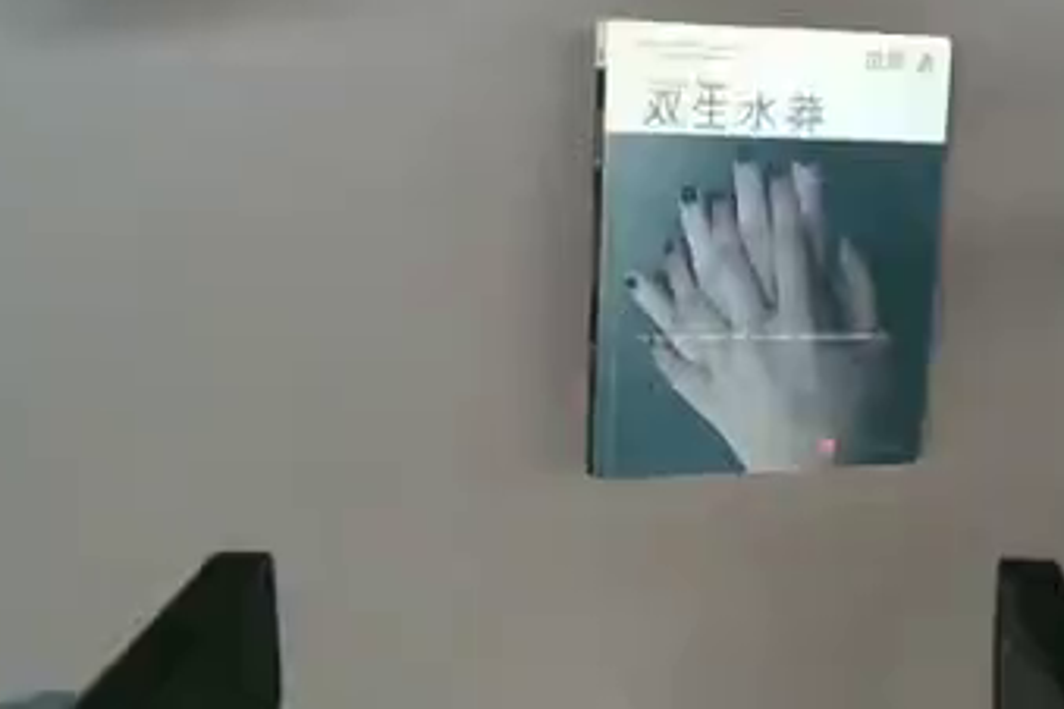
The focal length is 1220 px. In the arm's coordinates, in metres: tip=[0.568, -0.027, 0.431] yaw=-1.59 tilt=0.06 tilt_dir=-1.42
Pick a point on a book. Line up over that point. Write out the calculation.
Book: pixel (770, 170)
Spot straight below the gripper: (654, 189)
Error right in the picture ≈ 0.054 m
Error up in the picture ≈ 0.007 m
Picture right, in the arm's axes = (cos(yaw), sin(yaw)) = (cos(-1.59), sin(-1.59)) = (-0.019, -1.000)
Picture up, in the arm's axes = (-sin(yaw), cos(yaw)) = (1.000, -0.019)
Move = error right × picture right + error up × picture up = 0.054 × (-0.019, -1.000) + 0.007 × (1.000, -0.019) = (0.006, -0.054) m
Target = tip + move = (0.568, -0.027) + (0.006, -0.054) = (0.574, -0.081) m
Length of the move = √(0.006² + (-0.054)²) = 0.054 m
Lined up before the move (within 0.02 m)? 0.054 ≥ 0.02, so no
